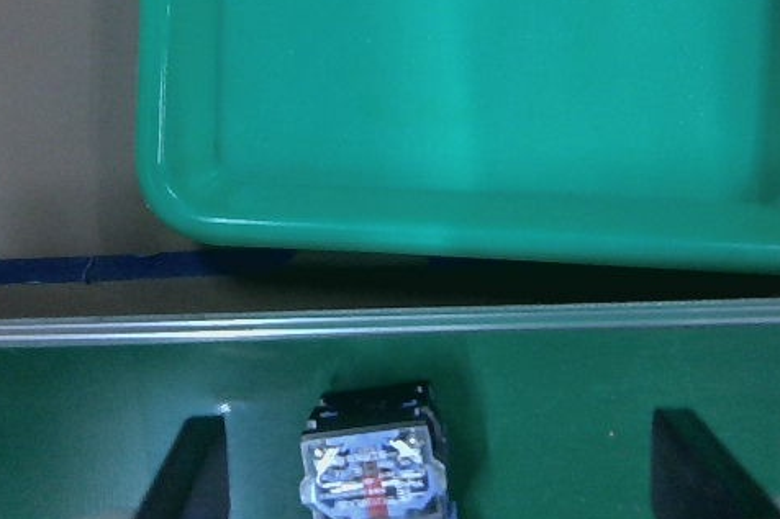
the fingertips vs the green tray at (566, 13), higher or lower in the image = lower
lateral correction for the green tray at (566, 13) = right
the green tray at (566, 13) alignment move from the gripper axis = 2 in right, 4 in up
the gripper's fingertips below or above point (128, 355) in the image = below
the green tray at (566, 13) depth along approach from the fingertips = 5 in
